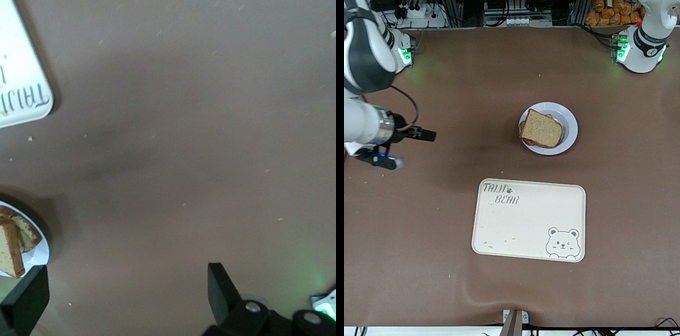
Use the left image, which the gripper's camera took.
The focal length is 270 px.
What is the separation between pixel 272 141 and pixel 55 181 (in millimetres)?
359

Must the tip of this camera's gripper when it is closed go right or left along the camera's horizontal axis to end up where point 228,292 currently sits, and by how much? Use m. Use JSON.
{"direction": "right", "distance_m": 0.050}

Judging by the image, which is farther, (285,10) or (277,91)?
(277,91)

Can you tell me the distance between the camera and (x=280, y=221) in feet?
1.56

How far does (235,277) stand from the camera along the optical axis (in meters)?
0.56

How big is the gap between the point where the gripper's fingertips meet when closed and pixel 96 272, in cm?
47.2

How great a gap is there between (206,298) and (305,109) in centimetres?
43.9

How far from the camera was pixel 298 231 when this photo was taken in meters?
0.48

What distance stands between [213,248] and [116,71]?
1.178 feet

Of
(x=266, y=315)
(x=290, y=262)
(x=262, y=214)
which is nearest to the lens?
(x=266, y=315)

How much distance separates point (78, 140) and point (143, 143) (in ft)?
0.34

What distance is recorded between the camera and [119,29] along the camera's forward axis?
13.30 inches

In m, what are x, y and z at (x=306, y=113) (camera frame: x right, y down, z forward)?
(0.186, -0.073, 0.379)

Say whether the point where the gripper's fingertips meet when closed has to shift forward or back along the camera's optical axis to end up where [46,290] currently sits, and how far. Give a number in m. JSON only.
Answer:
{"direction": "back", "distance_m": 0.020}

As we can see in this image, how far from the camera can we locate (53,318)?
69.6cm

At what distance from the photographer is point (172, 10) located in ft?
1.06

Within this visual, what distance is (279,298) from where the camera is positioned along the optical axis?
22.77 inches

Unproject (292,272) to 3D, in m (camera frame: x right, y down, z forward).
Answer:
(0.239, 0.200, 0.535)

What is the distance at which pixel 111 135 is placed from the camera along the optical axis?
1.356ft

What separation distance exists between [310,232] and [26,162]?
19.90 inches

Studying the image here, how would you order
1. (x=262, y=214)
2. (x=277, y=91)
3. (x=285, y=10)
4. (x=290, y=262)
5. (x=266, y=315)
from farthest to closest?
(x=290, y=262) > (x=262, y=214) > (x=277, y=91) > (x=285, y=10) > (x=266, y=315)

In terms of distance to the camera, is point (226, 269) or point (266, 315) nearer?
point (266, 315)

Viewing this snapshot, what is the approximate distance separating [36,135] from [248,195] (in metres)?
0.36

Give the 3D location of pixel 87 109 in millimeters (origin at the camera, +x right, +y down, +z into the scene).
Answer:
(-120, -87, 394)

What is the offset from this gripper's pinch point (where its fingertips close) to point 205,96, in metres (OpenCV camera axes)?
(0.074, -0.158, 0.212)

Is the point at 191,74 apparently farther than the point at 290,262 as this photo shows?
No

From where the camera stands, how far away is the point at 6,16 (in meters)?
0.33
